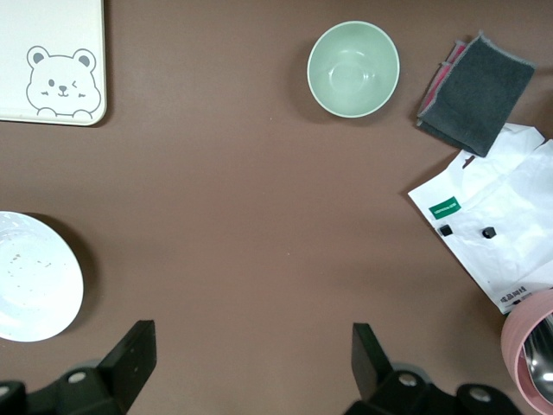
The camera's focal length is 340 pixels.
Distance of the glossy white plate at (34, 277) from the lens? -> Approximately 57.0 cm.
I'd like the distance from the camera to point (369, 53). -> Approximately 46.2 cm.
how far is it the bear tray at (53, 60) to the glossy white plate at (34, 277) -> Approximately 35.8 cm.
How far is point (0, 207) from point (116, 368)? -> Approximately 60.4 cm.
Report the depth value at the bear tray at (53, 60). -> Approximately 50.2 cm.
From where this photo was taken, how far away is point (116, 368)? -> Approximately 11.3 cm.
